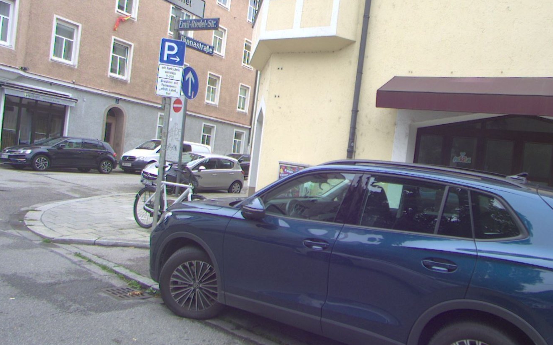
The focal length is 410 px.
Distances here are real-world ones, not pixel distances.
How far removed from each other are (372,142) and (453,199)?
5837 millimetres

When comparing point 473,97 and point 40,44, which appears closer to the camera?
point 473,97

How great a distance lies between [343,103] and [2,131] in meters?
17.8

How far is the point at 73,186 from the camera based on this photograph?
44.0 ft

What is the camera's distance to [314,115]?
9.37 m

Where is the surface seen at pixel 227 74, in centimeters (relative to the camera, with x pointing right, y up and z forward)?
(-350, 702, 3129)

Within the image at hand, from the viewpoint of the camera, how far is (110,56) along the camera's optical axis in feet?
78.2

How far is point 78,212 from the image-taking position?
9148mm

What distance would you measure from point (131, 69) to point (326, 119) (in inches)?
746

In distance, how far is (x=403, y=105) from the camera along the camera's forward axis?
7.35m

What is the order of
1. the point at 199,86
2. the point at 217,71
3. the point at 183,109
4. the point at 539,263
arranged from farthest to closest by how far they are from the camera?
the point at 217,71
the point at 183,109
the point at 199,86
the point at 539,263

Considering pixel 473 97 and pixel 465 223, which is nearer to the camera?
pixel 465 223

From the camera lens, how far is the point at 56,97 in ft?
70.8

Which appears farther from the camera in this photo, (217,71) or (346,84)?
(217,71)

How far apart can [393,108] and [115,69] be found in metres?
21.0

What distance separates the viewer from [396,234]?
2.95 metres

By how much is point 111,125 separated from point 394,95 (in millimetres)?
21160

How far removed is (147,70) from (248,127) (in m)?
9.97

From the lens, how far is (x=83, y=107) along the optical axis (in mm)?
23020

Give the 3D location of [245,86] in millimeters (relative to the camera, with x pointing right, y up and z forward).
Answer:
(-2381, 6520, 33241)

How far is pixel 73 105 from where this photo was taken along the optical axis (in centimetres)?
2226

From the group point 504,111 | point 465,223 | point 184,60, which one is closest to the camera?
point 465,223

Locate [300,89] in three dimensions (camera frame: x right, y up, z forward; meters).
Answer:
(0.58, 1.87, 9.63)
